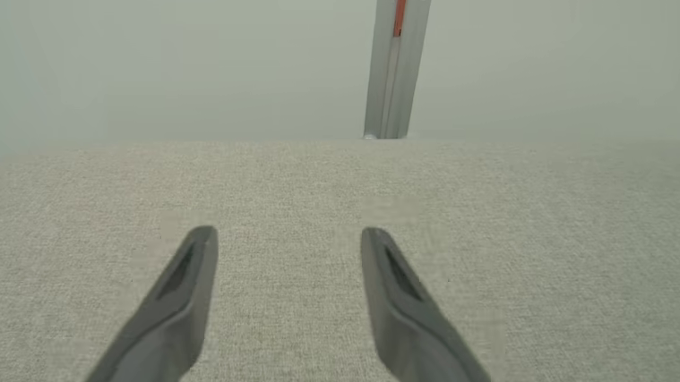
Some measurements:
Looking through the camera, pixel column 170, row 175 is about 37.2 cm away.
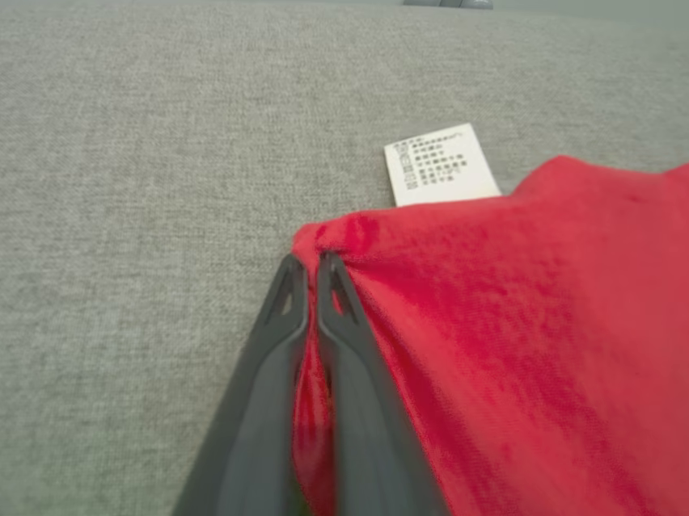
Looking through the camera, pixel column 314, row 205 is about 10.5 cm away.
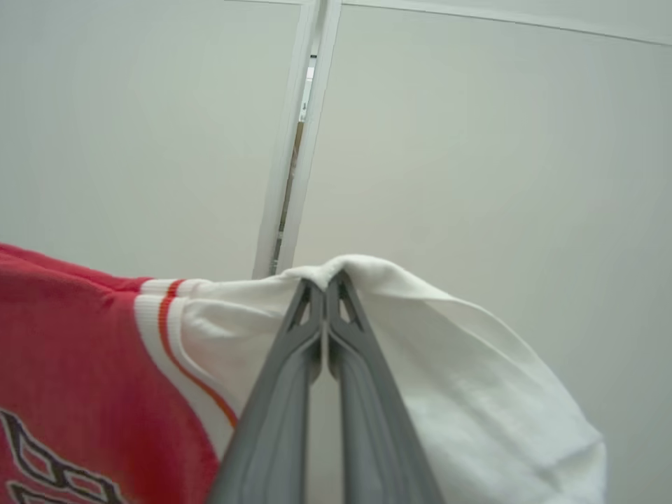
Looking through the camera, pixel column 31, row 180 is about 76.7 cm away.
